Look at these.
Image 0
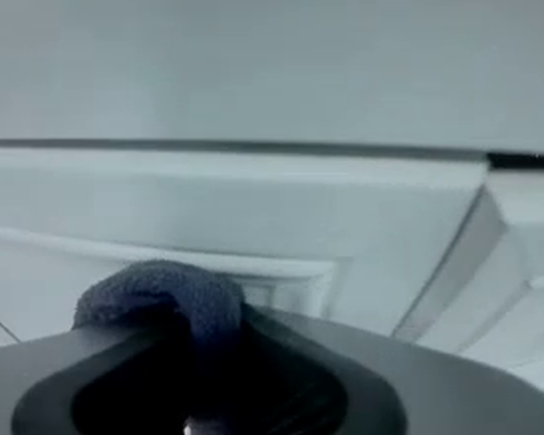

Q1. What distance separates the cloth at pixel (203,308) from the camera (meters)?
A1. approx. 0.099 m

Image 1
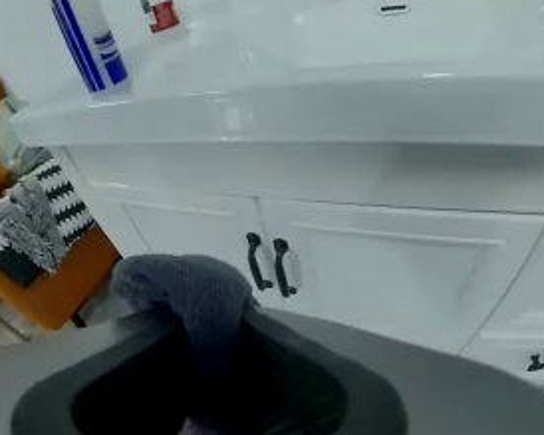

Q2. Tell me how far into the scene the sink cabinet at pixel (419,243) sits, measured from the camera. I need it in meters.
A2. approx. 0.320 m

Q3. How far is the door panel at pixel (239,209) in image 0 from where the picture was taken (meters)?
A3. approx. 0.074 m

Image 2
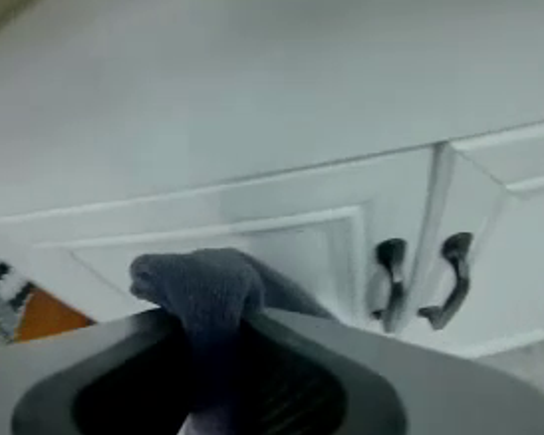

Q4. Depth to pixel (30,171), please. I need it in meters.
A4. approx. 0.122 m

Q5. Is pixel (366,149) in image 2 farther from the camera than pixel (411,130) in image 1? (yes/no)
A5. no

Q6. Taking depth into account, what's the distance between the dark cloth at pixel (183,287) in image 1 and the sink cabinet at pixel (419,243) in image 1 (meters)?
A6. approx. 0.292 m

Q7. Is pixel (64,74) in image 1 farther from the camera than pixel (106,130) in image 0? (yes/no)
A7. yes

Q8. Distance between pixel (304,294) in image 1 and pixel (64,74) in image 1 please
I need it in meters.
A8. approx. 1.117 m

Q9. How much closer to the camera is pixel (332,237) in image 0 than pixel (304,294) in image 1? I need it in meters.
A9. 0.386 m

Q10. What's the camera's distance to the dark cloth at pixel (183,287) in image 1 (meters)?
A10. approx. 0.097 m

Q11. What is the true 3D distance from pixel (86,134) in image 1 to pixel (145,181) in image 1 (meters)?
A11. approx. 0.111 m

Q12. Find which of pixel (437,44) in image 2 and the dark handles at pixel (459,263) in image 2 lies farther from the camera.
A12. the dark handles at pixel (459,263) in image 2

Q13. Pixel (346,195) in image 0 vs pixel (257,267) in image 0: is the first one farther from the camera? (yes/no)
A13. no

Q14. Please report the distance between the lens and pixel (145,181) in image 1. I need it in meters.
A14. approx. 0.381 m

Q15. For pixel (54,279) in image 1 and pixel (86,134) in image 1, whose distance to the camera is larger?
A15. pixel (54,279) in image 1

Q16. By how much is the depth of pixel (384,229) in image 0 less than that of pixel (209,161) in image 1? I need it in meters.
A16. 0.238 m

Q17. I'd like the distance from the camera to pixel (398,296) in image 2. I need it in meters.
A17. approx. 0.196 m

